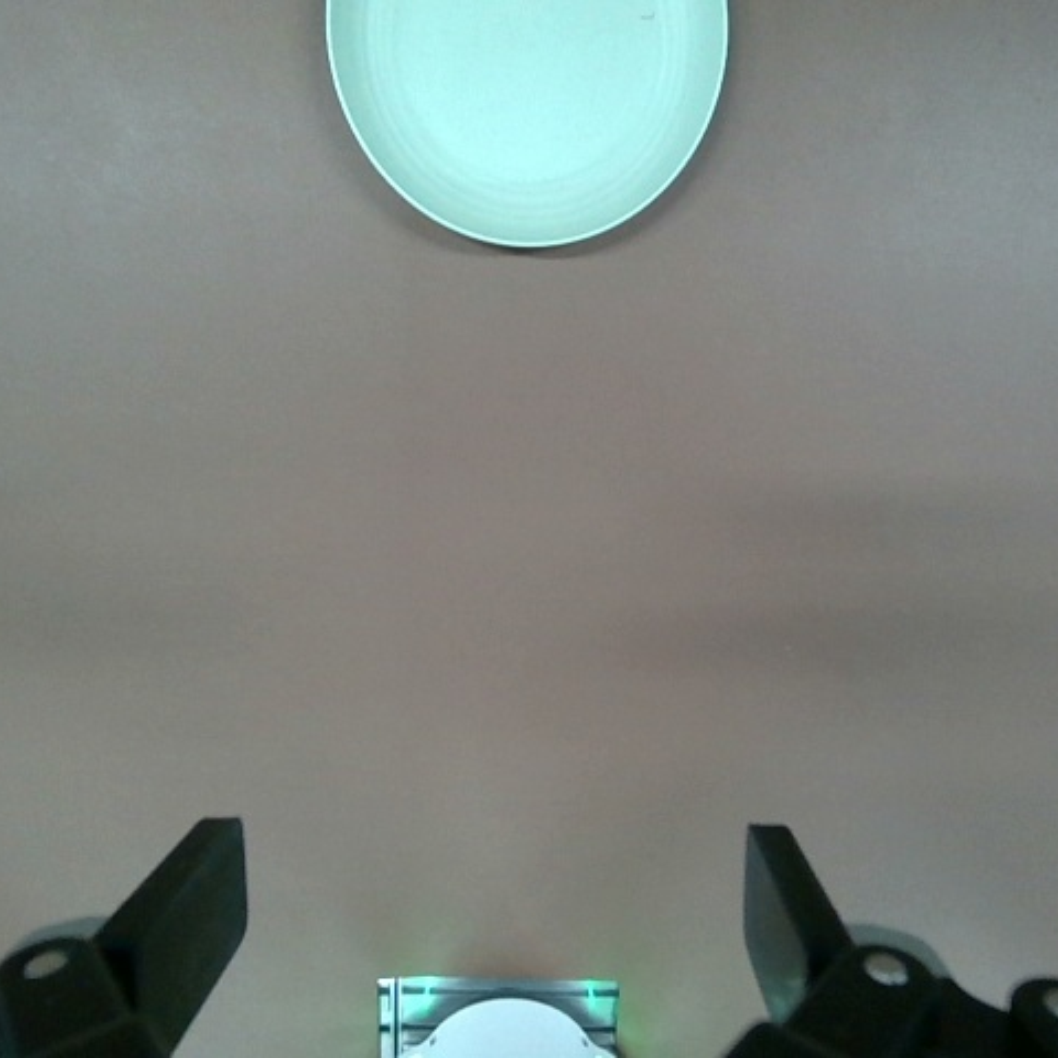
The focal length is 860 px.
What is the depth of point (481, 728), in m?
0.627
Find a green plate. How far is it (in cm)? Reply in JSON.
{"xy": [525, 111], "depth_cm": 50.8}
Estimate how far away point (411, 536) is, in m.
0.583
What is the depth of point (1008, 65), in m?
0.513
